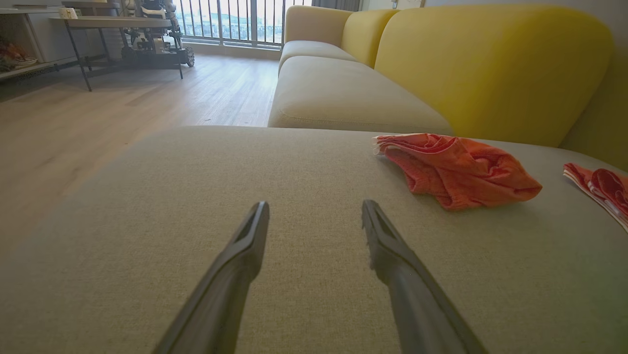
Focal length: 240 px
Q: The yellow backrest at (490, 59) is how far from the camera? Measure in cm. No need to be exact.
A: 64
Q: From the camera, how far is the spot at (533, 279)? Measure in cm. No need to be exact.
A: 23
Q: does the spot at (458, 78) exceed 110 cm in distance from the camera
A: no
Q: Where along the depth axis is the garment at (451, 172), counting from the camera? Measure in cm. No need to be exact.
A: 29
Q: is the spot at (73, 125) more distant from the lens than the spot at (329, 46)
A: no
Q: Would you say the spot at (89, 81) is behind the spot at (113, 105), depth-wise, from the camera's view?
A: yes
